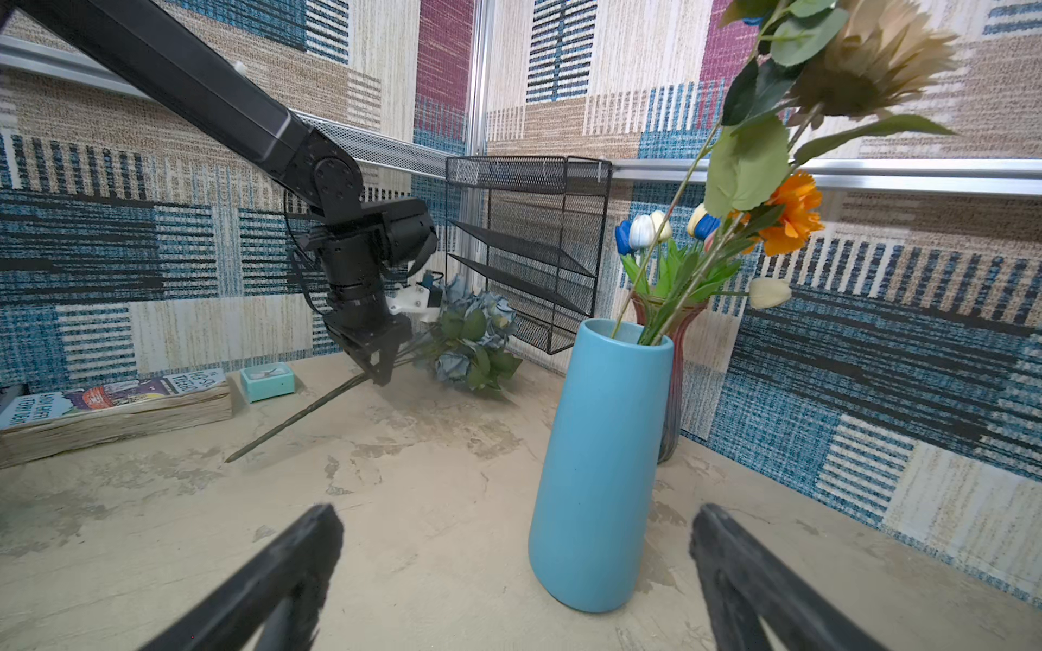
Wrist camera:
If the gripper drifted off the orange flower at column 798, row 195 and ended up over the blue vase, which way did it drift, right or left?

left

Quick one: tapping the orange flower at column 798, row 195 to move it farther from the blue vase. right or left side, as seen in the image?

left

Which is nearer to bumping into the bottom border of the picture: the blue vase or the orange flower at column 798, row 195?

the blue vase

